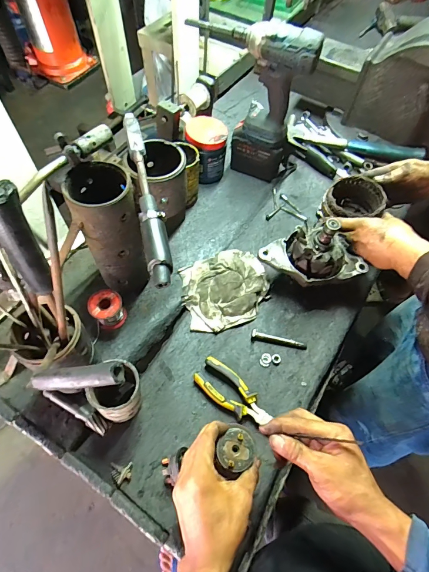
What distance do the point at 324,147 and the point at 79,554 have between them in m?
1.503

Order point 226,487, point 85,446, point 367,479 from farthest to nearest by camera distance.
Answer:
point 85,446
point 226,487
point 367,479

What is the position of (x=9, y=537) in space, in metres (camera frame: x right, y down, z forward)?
(-0.703, 0.862, 1.120)

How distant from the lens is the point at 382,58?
730 mm

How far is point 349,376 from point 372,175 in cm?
93.9

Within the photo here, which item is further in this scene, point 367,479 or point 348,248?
point 348,248

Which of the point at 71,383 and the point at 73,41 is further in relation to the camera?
the point at 73,41

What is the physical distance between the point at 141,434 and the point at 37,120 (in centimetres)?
251.6

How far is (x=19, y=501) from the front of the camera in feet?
3.890

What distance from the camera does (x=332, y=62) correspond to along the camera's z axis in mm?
793

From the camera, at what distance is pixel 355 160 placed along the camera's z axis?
81.2 cm

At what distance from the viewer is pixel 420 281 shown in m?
0.481

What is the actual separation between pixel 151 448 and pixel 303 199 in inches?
24.34

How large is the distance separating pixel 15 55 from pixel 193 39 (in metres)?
0.482

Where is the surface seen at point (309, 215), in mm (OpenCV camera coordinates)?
(219, -163, 753)

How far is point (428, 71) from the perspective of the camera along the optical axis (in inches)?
26.90

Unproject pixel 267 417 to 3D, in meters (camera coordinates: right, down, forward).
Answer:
(0.085, 0.210, 0.524)

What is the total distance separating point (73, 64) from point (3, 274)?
67.3cm

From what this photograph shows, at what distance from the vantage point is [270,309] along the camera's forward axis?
0.635 m

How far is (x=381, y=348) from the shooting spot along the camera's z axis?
0.987 m

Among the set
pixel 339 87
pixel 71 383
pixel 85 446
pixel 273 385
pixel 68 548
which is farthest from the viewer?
pixel 68 548

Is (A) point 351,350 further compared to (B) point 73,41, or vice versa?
(A) point 351,350

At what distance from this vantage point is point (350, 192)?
70.3cm
